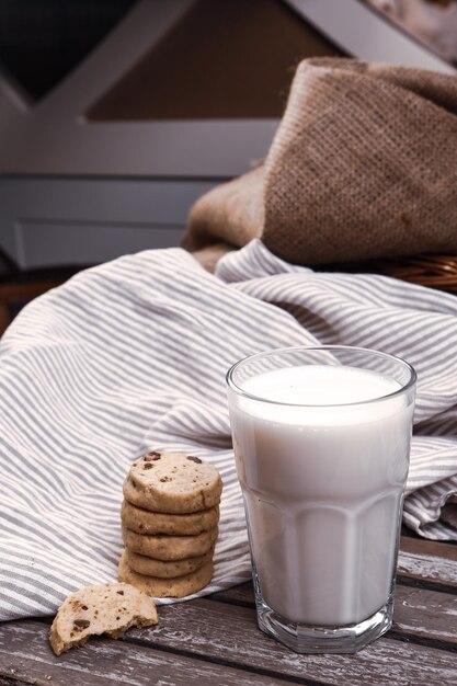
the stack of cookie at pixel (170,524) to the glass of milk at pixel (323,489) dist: 8 cm
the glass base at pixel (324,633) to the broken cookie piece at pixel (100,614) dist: 10 cm
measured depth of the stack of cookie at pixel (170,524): 64 cm
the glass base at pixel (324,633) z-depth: 62 cm
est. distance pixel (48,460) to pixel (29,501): 5 cm
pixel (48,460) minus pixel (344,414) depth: 17 cm
